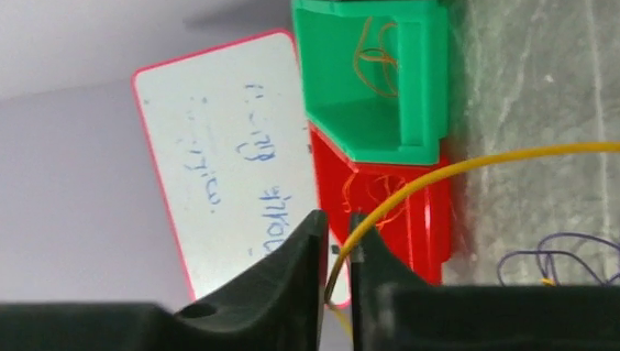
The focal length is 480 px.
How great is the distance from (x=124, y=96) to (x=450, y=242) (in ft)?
2.384

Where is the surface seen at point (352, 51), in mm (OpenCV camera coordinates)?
(43, -123, 467)

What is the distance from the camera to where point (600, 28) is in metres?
0.214

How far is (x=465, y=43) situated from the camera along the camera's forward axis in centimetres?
32.8

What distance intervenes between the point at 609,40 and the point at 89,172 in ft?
2.841

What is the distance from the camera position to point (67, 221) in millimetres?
867

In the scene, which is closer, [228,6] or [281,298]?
[281,298]

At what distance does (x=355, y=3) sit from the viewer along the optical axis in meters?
0.326

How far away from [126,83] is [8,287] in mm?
402

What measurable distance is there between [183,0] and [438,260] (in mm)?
560

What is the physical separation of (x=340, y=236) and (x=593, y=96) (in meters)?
0.341

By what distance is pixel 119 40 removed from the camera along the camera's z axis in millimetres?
806

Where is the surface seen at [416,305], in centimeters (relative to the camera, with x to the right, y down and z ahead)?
(0.8, 0.9, 3.3)

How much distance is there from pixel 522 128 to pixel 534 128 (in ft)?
0.037

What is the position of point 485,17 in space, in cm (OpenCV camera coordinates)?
(11.5, -10.4, 29.9)

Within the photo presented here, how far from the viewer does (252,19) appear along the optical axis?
0.828m

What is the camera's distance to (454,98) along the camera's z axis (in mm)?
357

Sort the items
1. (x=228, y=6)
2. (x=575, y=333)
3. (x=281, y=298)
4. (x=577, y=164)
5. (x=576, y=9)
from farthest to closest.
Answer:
(x=228, y=6)
(x=577, y=164)
(x=576, y=9)
(x=281, y=298)
(x=575, y=333)

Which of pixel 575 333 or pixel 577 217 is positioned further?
pixel 577 217

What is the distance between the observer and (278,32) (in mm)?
666

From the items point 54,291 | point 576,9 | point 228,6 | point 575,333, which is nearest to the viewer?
point 575,333

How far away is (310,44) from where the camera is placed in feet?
1.518

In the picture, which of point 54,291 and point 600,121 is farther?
point 54,291
